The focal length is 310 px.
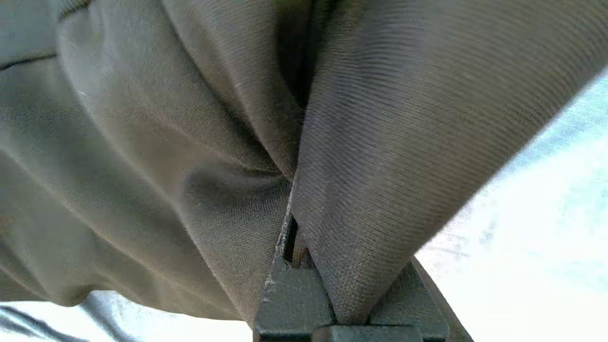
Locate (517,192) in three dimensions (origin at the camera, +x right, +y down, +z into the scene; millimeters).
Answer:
(154, 13, 218)

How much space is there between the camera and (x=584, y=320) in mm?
227

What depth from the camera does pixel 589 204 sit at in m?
0.209

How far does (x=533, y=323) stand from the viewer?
0.775ft

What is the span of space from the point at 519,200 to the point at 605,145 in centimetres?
6.1

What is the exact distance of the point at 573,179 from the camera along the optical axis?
0.682 ft

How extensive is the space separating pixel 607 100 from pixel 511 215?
0.305ft

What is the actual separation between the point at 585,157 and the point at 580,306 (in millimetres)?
113

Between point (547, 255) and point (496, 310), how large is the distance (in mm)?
59

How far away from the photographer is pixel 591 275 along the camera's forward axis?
0.219m

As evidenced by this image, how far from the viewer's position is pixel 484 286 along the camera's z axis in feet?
0.784

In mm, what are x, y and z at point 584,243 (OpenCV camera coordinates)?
(201, 49, 216)

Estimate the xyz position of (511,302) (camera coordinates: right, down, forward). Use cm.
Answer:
(16.3, 10.1, 23.7)

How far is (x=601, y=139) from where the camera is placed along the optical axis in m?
0.199

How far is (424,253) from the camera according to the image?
0.806 ft

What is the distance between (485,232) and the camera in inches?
9.05

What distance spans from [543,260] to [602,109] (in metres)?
0.111

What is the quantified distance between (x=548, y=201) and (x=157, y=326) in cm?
39.9
